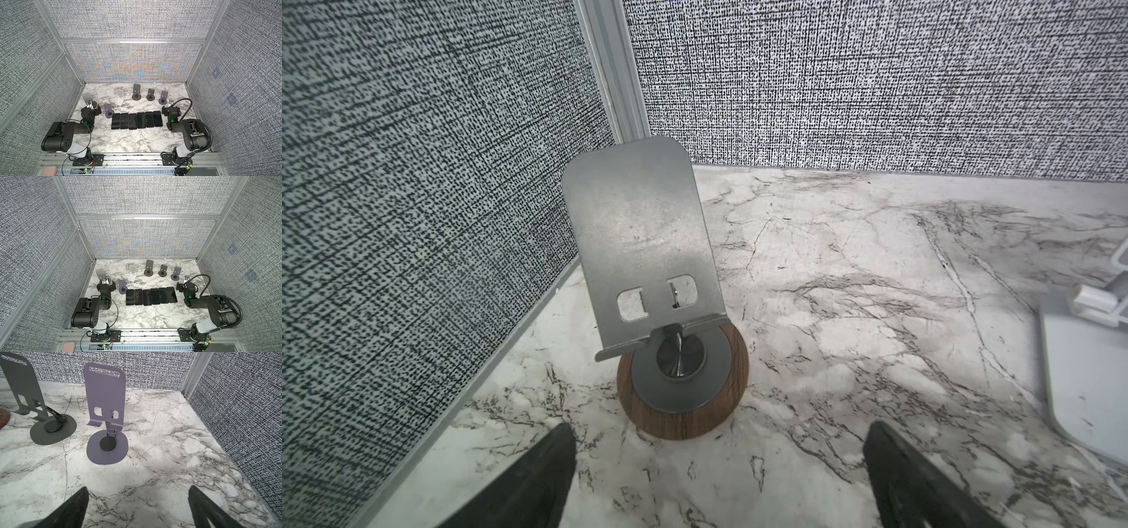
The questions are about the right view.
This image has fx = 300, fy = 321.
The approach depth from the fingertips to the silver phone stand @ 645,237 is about 8.8 cm.
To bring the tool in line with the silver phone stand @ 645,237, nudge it left.
